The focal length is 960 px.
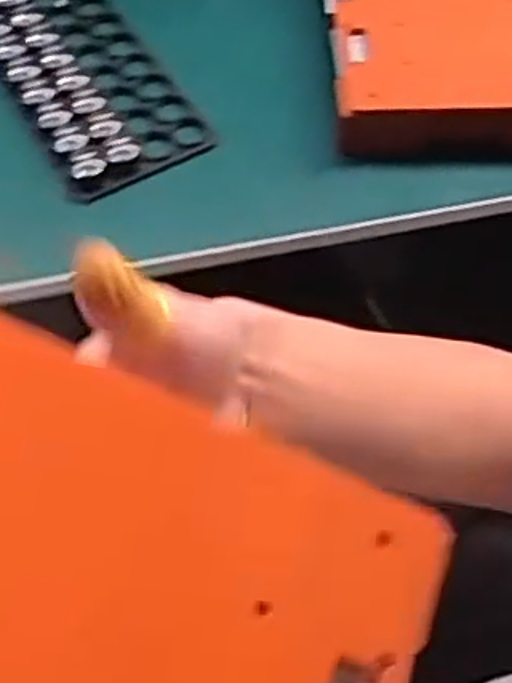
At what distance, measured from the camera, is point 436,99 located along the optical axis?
56.6cm

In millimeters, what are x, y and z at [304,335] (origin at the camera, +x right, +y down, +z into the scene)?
(20, -3, 404)

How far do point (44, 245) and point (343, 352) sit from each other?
0.220 metres

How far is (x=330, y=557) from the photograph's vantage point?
259 millimetres

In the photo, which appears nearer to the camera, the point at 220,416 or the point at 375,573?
the point at 375,573

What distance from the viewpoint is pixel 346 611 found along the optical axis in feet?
0.841

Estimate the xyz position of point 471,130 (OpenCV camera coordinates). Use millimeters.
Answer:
(130, -128, 576)

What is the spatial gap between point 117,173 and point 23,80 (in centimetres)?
9.7

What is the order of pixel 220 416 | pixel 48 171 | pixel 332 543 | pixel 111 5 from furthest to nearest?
pixel 111 5 > pixel 48 171 > pixel 220 416 > pixel 332 543

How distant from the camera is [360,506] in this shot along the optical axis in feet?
0.863

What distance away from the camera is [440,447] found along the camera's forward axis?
0.451 metres

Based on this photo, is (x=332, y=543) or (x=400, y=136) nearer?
(x=332, y=543)

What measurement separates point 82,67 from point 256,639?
1.536ft

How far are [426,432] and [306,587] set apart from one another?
7.84 inches

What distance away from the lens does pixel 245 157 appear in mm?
596

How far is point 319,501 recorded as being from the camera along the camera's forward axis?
0.261m

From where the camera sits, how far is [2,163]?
1.882 feet

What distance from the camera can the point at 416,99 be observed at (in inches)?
22.32

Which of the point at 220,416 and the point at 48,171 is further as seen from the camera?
the point at 48,171

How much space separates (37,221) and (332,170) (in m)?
0.181

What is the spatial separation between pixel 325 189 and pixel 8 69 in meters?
0.220

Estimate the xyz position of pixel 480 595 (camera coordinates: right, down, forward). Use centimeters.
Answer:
(12.9, 14.5, 58.0)

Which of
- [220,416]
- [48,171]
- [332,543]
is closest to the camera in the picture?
[332,543]
